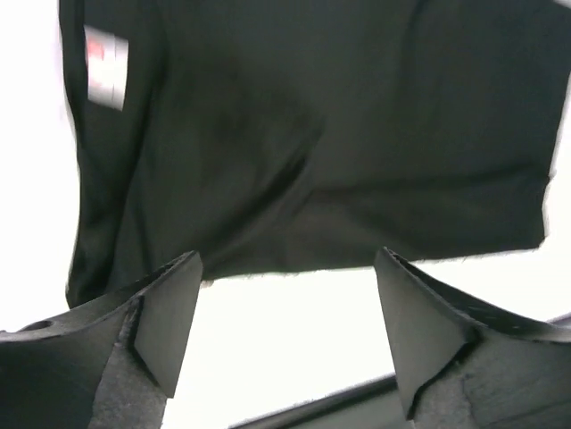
- If this photo were flipped vertically, would the small white tag at (105,67) appear on the left or right side of the gripper?
(A) right
(B) left
- (B)
- Suppose the small white tag at (105,67) gets nudged to the right in the picture; would it end up more centred?
(A) yes
(B) no
- (A)
